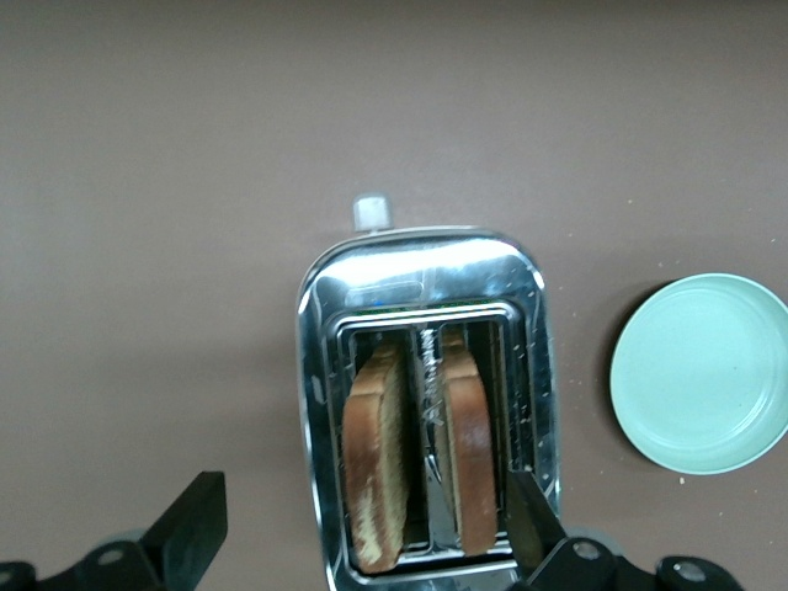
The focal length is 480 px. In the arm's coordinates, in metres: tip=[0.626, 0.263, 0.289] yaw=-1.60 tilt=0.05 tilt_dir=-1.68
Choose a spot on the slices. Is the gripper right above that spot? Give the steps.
Slices: pixel (382, 469)
Where the gripper would land: (370, 410)
Gap right in the image ≈ 0.005 m
Gap up in the image ≈ -0.029 m
Image right, in the arm's axes = (cos(yaw), sin(yaw)) = (cos(-1.60), sin(-1.60)) = (-0.029, -1.000)
Image up, in the arm's axes = (-sin(yaw), cos(yaw)) = (1.000, -0.029)
Move = gap right × image right + gap up × image up = 0.005 × (-0.029, -1.000) + (-0.029) × (1.000, -0.029) = (-0.029, -0.004) m
Goal = tip + move = (0.626, 0.263) + (-0.029, -0.004) = (0.597, 0.259) m
Distance to move = √((-0.029)² + (-0.004)²) = 0.029 m
Lined up (within 0.02 m)? 0.029 ≥ 0.02, so no
